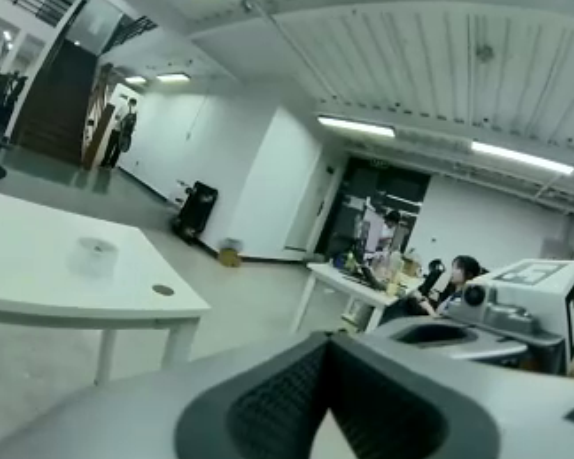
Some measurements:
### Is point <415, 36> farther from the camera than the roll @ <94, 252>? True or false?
True.

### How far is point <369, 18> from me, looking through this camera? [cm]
Around 162.8 cm.

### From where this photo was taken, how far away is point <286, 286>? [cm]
Roughly 333.6 cm.

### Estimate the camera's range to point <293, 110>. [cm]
Point <293, 110> sits about 333.1 cm away.

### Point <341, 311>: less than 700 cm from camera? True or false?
True.

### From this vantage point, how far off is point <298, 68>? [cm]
The camera is 282.6 cm from point <298, 68>.

